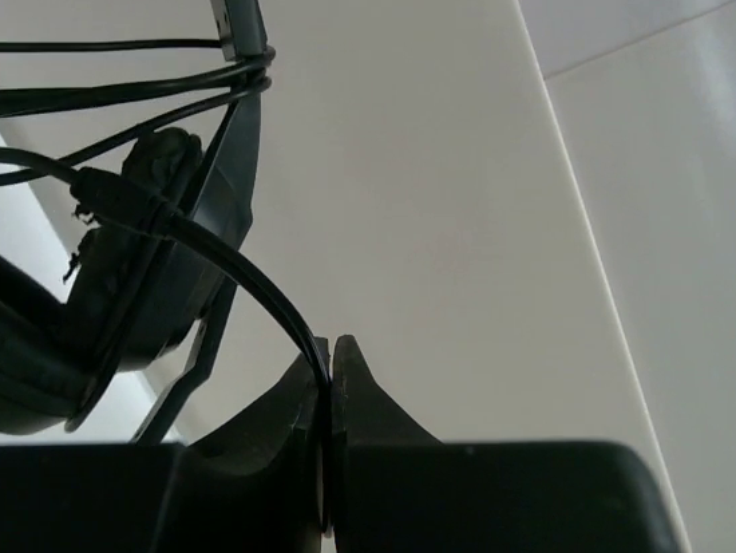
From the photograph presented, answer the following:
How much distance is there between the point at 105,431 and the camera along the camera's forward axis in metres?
0.590

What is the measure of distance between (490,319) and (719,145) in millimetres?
250

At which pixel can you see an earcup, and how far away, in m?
(122, 295), 0.169 m

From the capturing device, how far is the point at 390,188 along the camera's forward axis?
1.685 feet

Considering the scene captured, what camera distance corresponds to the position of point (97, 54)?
0.525m

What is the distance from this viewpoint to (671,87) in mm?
443

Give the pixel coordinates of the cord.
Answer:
(244, 275)

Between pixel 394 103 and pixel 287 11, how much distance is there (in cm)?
12.6

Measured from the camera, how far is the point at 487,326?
0.549 metres

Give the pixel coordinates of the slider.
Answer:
(236, 60)

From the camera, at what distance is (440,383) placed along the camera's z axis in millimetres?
589

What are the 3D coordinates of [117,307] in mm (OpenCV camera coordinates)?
(-82, 10, 169)

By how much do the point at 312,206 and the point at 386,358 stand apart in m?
0.187

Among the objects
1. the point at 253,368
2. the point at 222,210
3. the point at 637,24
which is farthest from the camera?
the point at 253,368

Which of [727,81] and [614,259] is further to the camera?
[614,259]

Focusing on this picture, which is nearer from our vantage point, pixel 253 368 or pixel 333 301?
pixel 333 301

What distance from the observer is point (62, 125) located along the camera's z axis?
567 mm

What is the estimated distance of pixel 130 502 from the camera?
3.1 centimetres

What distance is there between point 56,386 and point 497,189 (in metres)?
0.410

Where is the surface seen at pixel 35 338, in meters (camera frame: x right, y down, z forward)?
(-0.107, 0.020, 0.165)
